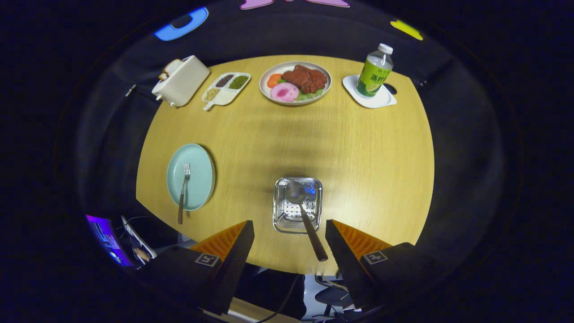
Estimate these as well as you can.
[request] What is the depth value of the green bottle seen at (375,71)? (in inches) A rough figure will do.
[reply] Somewhere near 8 in.
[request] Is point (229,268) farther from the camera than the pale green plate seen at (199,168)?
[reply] nope
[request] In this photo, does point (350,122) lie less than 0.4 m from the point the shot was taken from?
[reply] yep
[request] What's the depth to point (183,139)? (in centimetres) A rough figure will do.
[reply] I'd estimate 39 cm.
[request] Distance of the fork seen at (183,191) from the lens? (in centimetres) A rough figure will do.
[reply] About 34 cm.
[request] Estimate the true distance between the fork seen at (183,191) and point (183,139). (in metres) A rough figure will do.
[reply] Approximately 0.20 m.
